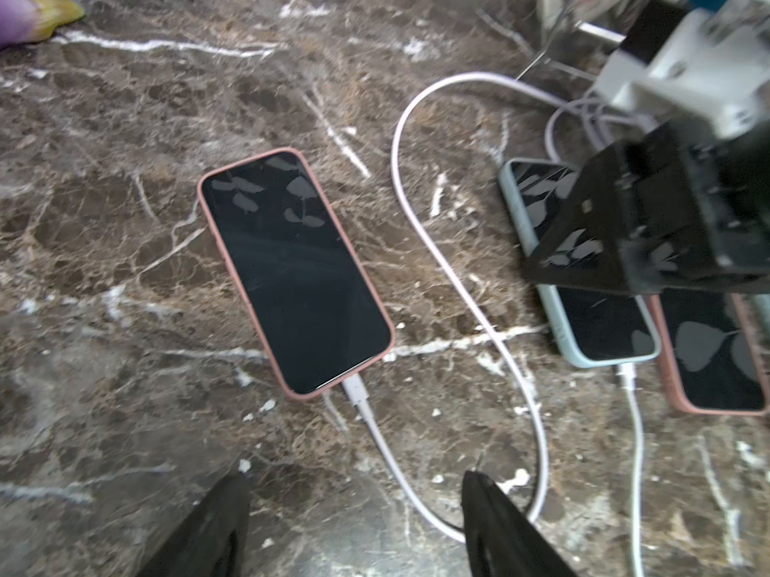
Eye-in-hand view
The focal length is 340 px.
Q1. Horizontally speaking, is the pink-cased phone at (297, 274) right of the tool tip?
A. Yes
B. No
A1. B

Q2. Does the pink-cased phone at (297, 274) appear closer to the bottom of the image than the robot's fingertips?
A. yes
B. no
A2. B

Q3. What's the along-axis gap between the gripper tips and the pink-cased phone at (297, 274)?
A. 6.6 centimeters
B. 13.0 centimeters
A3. B

